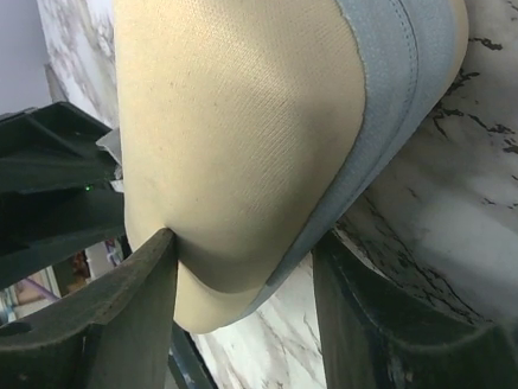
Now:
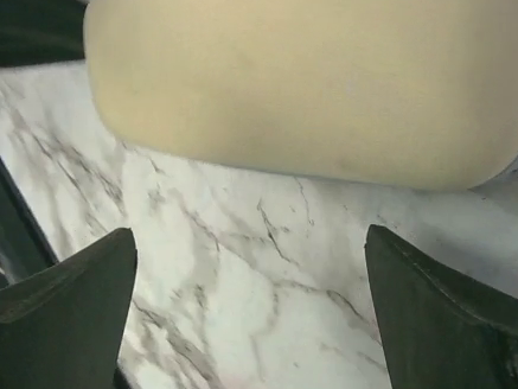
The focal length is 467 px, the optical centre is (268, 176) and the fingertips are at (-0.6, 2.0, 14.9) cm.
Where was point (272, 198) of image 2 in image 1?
[311, 313]
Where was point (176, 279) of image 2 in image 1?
[262, 371]
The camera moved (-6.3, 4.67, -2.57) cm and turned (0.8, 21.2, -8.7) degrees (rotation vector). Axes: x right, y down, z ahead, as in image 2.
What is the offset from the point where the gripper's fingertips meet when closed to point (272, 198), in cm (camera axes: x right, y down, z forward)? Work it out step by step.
Same point in image 1: (311, 313)
Lens distortion: small
Corrected for the turn = (311, 313) rotated by (-0.8, -21.2, 8.7) degrees = (112, 318)
Parallax in x = 112 - 272 = -160 px
Pixels from centre = 112 - 268 = -156 px
Depth = (focal length * move right - pixels from centre * move ahead) / parallax = (467 * (-6.3) - (-156) * (-2.57)) / (-160) = (-2942.1 - 400.92) / (-160) = -3343.02 / (-160) = 20.9 cm
Right of the camera = (x - centre x) * depth / focal length = (272 - 268) * 20.9 / 467 = 0.2 cm
Down from the camera = (y - centre y) * depth / focal length = (198 - 176) * 20.9 / 467 = 1.0 cm
From the fingertips = (right, down, depth) - fingertips = (0.2, 1.0, 20.9) - (-0.6, 2.0, 14.9) = (0.8, -1.0, 6.0) cm
Between the fingers? no
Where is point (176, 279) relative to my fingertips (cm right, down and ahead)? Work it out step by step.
Same point in image 1: (262, 371)
Lens distortion: small
Corrected for the turn = (262, 371) rotated by (-0.8, -21.2, 8.7) degrees = (46, 379)
Parallax in x = 46 - 176 = -130 px
Pixels from centre = 46 - 268 = -222 px
Depth = (focal length * move right - pixels from centre * move ahead) / parallax = (467 * (-6.3) - (-222) * (-2.57)) / (-130) = (-2942.1 - 570.54) / (-130) = -3512.64 / (-130) = 27.0 cm
Right of the camera = (x - centre x) * depth / focal length = (176 - 268) * 27.0 / 467 = -5.3 cm
Down from the camera = (y - centre y) * depth / focal length = (279 - 176) * 27.0 / 467 = 6.0 cm
From the fingertips = (right, down, depth) - fingertips = (-5.3, 6.0, 27.0) - (-0.6, 2.0, 14.9) = (-4.7, 4.0, 12.1) cm
Between the fingers? no
